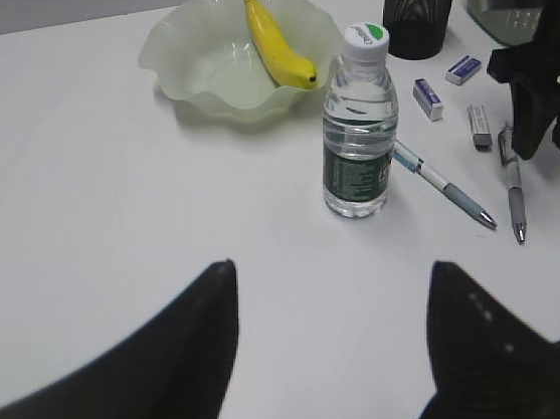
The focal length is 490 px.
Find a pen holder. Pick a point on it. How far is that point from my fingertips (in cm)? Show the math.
Where the fingertips would meet: at (332, 309), depth ≈ 12.0 cm
Pen holder: at (421, 1), depth ≈ 54.6 cm
Forward = object depth − fingertip depth = 54.6 − 12.0 = 42.6 cm
Right of the fingertips ≈ 10.8 cm
Down from the fingertips ≈ -21.3 cm
Distance = √(forward² + right² + down²) = √(42.6² + 10.8² + (-21.3)²) = 48.8 cm
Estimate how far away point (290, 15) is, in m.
0.59
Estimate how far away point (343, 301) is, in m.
0.38
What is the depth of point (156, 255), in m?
0.41
